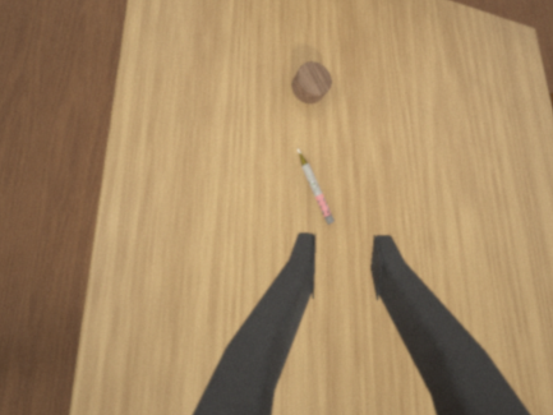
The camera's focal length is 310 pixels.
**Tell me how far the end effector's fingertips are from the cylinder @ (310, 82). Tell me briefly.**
Around 0.265 m, I'd say.

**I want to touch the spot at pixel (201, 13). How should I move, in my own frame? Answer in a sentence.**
The spot at pixel (201, 13) is 0.150 m left, 0.109 m up and 0.287 m forward.

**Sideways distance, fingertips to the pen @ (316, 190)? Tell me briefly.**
Looks like 0.017 m left.

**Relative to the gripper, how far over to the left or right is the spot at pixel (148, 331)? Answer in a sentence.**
My estimate is 0.161 m left.

